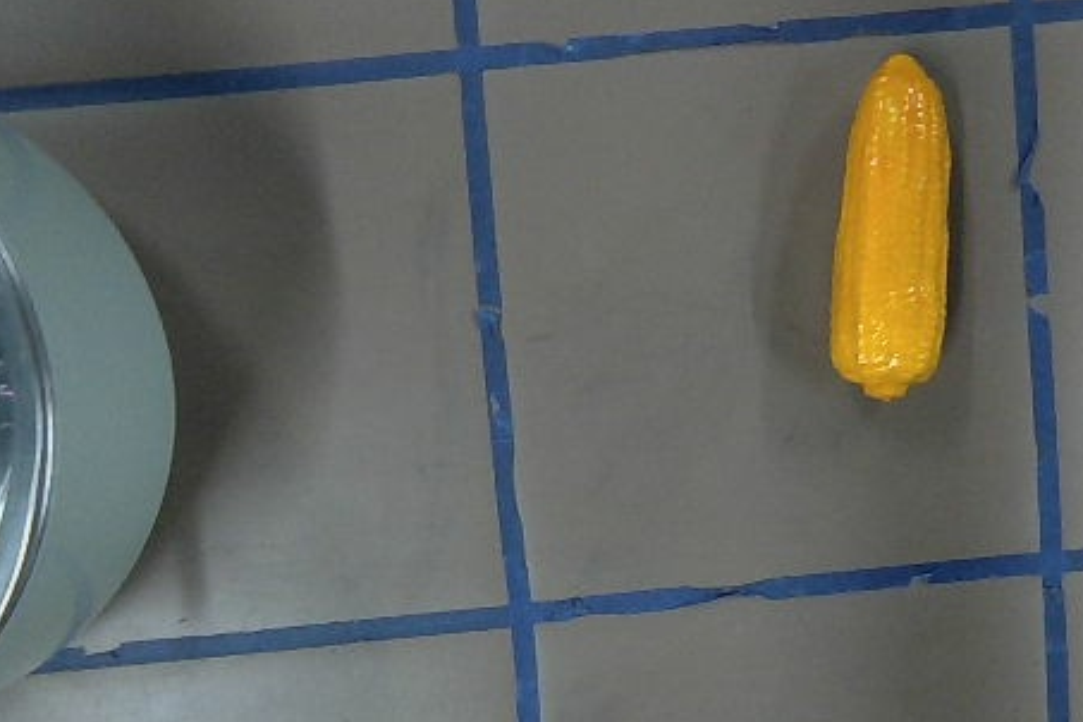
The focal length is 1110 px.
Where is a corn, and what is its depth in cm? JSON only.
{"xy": [890, 240], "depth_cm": 43.8}
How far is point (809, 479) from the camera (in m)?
0.483
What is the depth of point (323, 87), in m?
0.461
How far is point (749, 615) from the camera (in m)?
0.487
